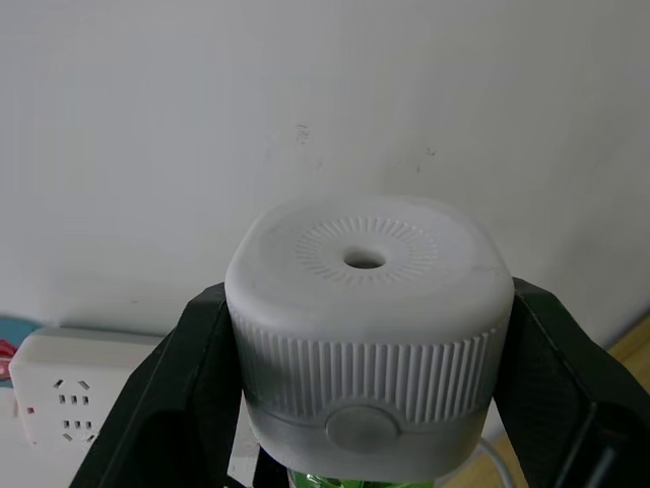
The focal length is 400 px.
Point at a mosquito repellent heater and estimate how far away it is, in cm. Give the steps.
Pixel: (371, 302)
Edge pixels: (236, 339), (504, 339)
Span in pixels = 504 - 236 = 268 px
True span ≈ 4.9 cm
Distance from the camera = focal length * true span / span in pixels = 400 * 4.9 / 268 = 7.3 cm
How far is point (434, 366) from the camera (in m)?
0.065
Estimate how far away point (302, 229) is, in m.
0.092
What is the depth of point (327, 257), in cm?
8.2
